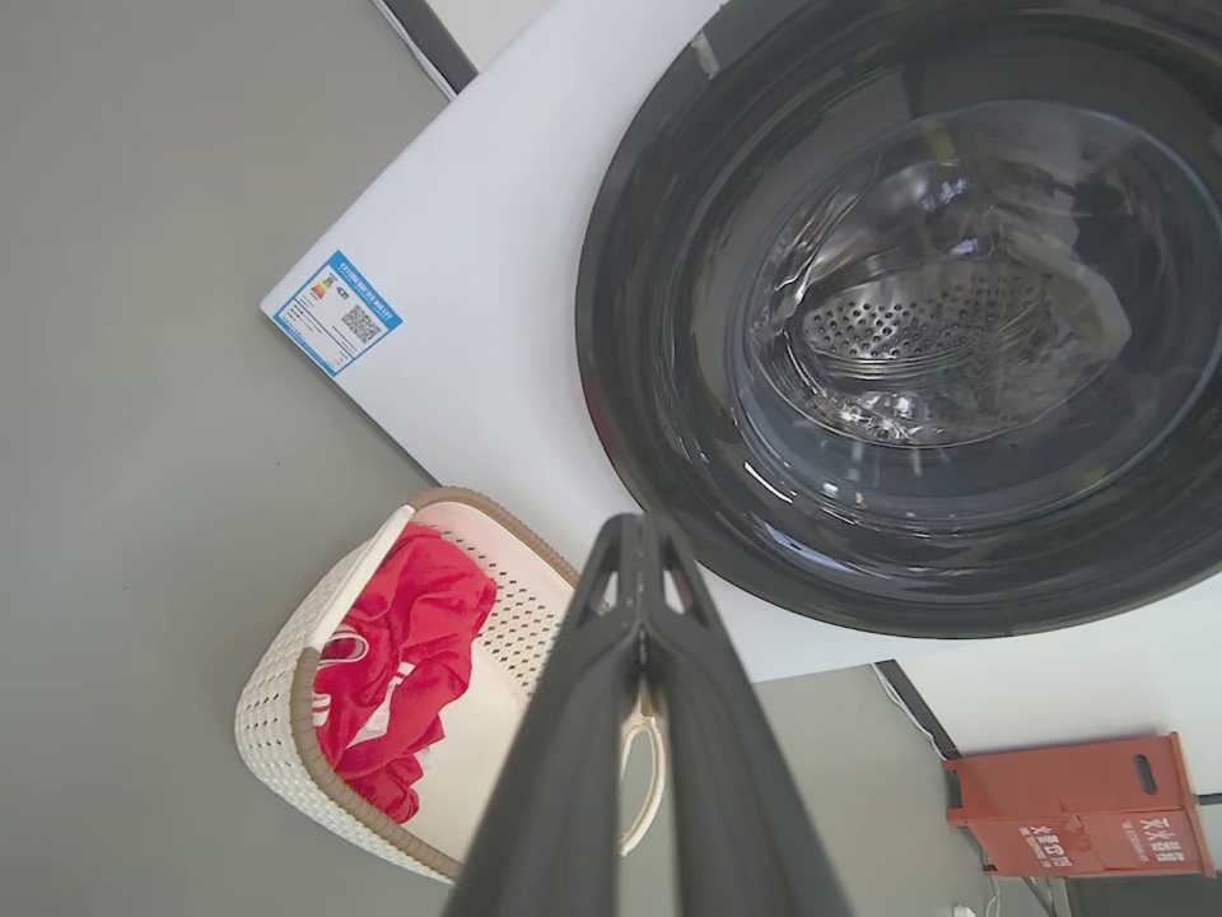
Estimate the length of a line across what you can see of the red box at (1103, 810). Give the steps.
True span ≈ 45.1 cm
Endpoints: (951, 822), (1196, 804)
Span in the image = √((1196 − 951)² + (822 − 804)²) = 246 px
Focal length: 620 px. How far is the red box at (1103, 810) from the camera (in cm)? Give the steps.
Distance = focal length × true span / span in the image = 620 × 45.1 / 246 = 113.7 cm
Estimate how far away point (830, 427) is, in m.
0.507
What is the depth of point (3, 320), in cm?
40.5
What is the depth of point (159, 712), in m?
0.402
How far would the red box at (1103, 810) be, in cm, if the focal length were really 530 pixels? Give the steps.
Distance = focal length × true span / span in the image = 530 × 45.1 / 246 = 97.2 cm
